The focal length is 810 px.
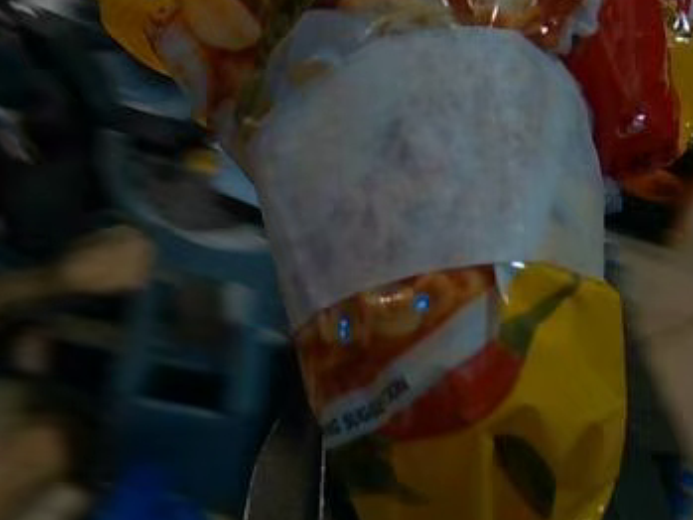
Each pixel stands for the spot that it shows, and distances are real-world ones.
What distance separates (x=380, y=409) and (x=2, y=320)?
26.7cm

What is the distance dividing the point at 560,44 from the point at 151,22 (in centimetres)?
4.1

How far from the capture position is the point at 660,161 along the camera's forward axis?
8.0 cm

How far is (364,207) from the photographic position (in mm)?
61

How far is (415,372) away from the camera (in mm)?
58

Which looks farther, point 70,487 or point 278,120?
point 70,487

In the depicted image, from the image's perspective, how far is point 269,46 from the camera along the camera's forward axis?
0.234 feet

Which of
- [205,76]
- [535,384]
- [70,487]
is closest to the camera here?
[535,384]

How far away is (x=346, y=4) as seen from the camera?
0.067 metres

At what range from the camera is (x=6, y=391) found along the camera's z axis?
29.9 cm

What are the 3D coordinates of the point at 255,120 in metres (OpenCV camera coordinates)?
(-0.008, -0.012, 0.072)

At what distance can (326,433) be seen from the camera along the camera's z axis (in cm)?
6.2

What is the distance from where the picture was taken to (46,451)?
290 mm

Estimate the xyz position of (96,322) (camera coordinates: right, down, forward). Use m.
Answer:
(-0.091, 0.022, 0.302)

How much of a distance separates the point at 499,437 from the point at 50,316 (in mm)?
269

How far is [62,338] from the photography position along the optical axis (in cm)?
29.8

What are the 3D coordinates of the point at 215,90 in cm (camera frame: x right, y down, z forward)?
(-1.2, -1.6, 7.6)

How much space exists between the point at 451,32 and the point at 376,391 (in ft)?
0.092

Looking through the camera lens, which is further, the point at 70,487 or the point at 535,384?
the point at 70,487

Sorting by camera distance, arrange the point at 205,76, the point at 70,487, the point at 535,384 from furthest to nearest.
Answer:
the point at 70,487
the point at 205,76
the point at 535,384

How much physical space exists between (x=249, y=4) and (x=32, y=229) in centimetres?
25.5

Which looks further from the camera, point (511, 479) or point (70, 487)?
point (70, 487)
